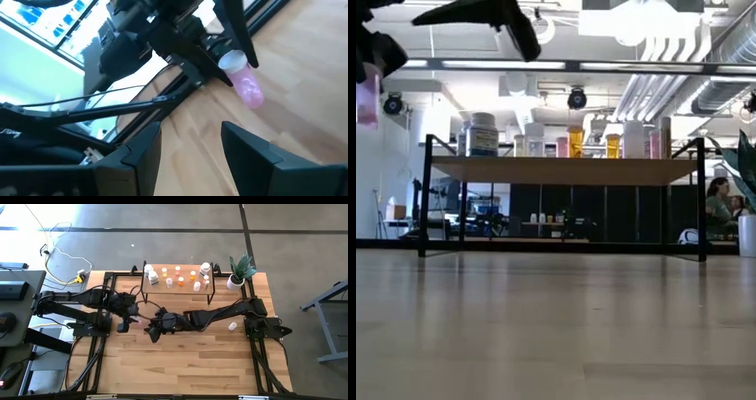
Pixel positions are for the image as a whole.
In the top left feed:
[request] Are my finger tips less than 4 centimetres off from the white cap @ (233, 61)?
[reply] No.
